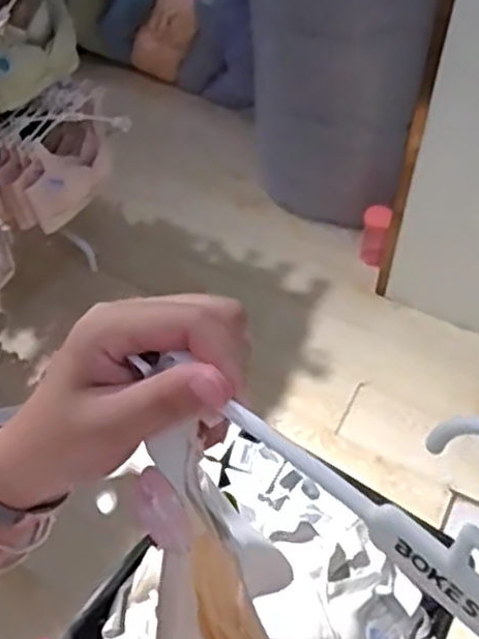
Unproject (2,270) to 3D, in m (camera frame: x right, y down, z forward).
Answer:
(-0.486, -0.100, 1.432)

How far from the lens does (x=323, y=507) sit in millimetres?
1101

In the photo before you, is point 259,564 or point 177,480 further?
point 259,564

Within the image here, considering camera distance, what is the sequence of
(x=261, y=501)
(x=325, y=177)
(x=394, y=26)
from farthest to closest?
(x=325, y=177) → (x=394, y=26) → (x=261, y=501)

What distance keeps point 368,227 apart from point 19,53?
98.8 centimetres

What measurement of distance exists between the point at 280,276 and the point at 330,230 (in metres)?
0.189

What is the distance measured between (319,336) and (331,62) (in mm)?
645

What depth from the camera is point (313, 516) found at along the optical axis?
1073mm

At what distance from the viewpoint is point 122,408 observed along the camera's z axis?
11.09 inches

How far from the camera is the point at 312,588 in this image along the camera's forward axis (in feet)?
3.052

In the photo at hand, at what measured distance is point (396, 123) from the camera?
173.7 cm

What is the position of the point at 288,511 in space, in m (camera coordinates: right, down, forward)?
(0.062, 0.262, 1.077)

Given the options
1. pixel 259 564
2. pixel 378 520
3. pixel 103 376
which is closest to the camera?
pixel 378 520

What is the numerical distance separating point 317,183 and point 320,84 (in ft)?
0.912

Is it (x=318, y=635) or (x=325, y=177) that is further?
(x=325, y=177)

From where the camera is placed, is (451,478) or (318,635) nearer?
(318,635)

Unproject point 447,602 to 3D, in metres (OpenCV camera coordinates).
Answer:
(0.059, 0.081, 0.236)

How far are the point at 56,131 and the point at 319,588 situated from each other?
104.5 centimetres

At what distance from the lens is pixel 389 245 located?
71.27 inches

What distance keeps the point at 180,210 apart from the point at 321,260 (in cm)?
44.5

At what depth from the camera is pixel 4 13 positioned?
3.842ft

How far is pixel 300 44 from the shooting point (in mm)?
1645

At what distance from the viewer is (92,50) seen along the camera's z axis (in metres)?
2.220
